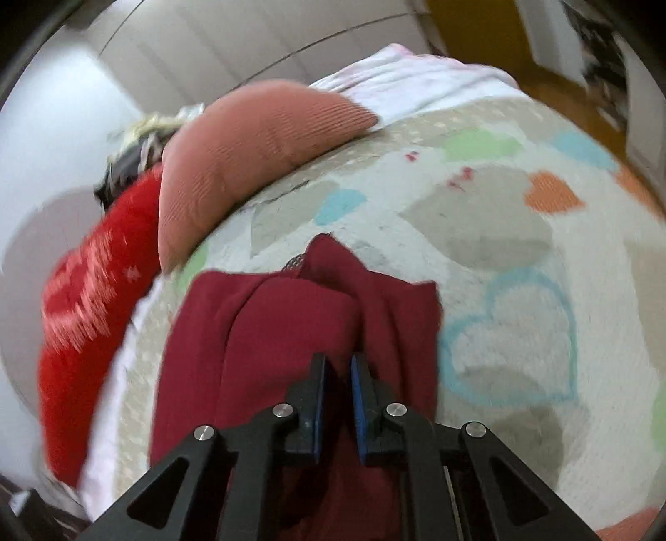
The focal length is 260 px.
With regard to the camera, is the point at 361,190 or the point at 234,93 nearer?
the point at 361,190

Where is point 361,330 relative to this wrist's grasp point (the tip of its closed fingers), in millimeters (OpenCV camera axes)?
(13, -18, 4)

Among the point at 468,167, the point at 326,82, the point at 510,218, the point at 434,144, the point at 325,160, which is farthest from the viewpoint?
the point at 326,82

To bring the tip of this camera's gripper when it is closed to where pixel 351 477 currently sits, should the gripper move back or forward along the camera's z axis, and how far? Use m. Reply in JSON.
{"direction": "back", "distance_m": 0.041}

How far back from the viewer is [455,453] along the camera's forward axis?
58 mm

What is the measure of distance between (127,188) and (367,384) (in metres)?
1.010

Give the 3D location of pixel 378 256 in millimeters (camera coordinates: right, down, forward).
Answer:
(35, -31, 205)

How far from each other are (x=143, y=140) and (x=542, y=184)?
1.027 m

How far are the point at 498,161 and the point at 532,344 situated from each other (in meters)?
0.184

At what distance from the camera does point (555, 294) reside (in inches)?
4.73

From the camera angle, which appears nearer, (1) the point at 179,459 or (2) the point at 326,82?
(1) the point at 179,459

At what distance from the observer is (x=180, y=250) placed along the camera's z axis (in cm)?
35.2

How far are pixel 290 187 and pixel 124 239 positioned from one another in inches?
15.95

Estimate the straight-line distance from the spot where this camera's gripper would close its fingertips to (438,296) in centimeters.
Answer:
8.3

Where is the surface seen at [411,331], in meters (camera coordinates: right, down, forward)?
(0.044, 0.021, 0.140)

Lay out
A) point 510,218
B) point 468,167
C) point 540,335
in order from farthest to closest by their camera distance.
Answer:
point 468,167
point 510,218
point 540,335

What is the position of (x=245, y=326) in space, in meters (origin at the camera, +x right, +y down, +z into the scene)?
(-0.049, 0.018, 0.137)

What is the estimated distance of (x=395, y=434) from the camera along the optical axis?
0.067 m

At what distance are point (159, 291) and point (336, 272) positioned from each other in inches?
16.16

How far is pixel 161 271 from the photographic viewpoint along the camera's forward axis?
477mm

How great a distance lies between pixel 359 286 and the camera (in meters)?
0.148

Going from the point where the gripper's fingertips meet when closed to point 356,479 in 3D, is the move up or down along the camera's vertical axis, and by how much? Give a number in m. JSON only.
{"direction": "down", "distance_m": 0.042}

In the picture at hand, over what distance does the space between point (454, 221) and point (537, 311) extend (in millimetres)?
97

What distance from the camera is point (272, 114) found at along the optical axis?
11.54 inches

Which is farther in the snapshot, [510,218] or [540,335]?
[510,218]

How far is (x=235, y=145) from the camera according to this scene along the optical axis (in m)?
0.301

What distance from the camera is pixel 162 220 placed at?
33.5cm
